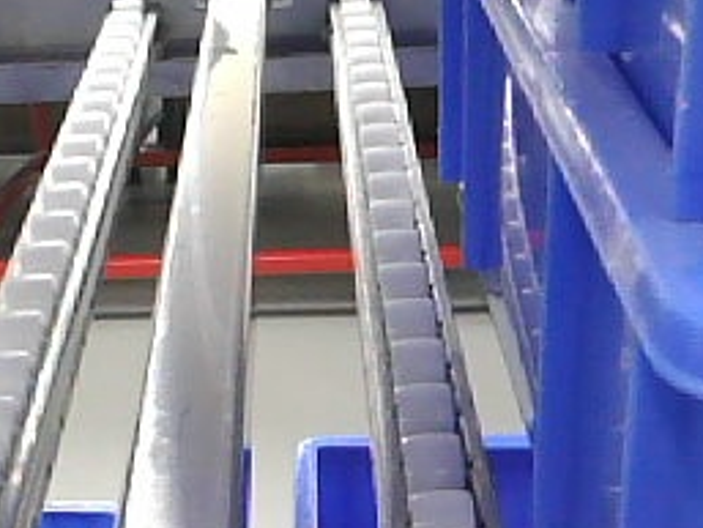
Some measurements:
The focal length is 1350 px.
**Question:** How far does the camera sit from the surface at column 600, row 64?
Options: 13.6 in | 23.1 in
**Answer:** 13.6 in

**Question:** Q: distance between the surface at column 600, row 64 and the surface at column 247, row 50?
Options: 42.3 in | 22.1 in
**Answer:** 22.1 in

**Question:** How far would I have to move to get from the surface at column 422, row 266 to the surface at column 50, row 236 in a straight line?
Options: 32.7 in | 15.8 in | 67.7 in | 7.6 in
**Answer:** 7.6 in

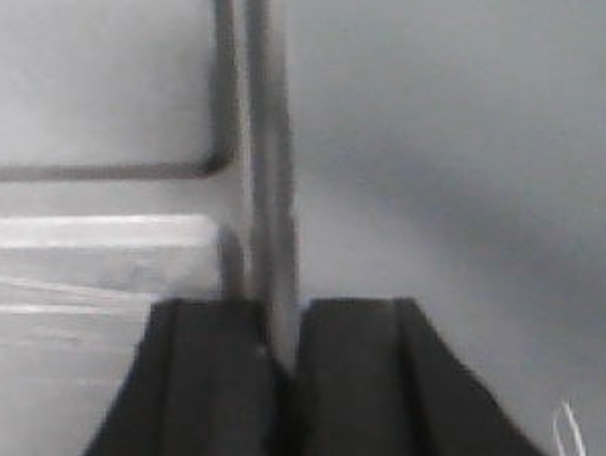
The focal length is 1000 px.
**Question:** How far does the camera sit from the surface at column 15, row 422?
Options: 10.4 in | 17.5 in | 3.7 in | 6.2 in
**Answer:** 6.2 in

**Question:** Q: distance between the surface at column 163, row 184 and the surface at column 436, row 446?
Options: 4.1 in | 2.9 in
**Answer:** 2.9 in

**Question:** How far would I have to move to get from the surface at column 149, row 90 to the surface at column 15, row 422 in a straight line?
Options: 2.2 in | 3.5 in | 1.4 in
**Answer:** 2.2 in

